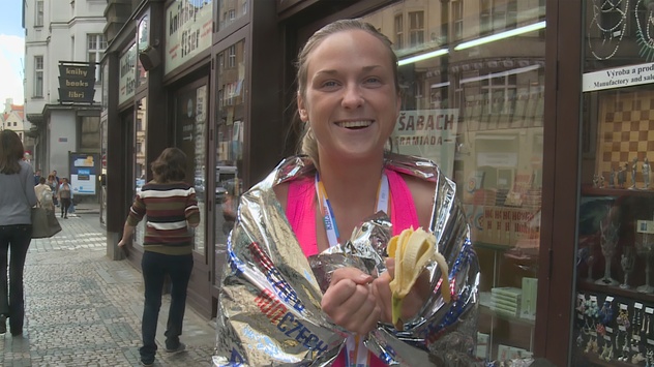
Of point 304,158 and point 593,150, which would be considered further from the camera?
point 593,150

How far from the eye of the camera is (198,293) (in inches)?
294

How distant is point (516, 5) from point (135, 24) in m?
8.84

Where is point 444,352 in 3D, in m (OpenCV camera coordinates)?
(0.26, 0.38, 1.40)

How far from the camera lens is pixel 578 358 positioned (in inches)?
114

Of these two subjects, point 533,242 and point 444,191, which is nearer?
point 444,191

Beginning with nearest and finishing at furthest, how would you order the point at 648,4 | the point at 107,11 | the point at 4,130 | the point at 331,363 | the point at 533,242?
the point at 331,363 < the point at 648,4 < the point at 533,242 < the point at 4,130 < the point at 107,11

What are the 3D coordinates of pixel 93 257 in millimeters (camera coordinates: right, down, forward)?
(-4641, 1482, 12484)

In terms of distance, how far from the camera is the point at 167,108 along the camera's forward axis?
9266 mm

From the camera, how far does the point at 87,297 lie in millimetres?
8422

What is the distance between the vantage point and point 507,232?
359 centimetres

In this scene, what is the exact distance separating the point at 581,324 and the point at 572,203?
56 centimetres

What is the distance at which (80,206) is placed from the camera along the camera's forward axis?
29.8 m

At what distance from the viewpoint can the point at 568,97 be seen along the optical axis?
2.81 meters

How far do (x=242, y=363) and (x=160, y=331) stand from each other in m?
5.52

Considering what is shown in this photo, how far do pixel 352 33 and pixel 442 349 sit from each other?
0.76 metres

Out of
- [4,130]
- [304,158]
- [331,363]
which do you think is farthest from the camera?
[4,130]

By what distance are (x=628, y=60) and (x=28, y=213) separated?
570cm

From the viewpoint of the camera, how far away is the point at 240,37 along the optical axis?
5695mm

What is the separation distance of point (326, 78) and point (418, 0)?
9.69ft

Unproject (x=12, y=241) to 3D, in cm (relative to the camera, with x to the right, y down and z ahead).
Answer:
(-313, 58, 625)

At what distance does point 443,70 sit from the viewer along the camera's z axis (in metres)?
4.12

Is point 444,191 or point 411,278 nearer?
point 411,278
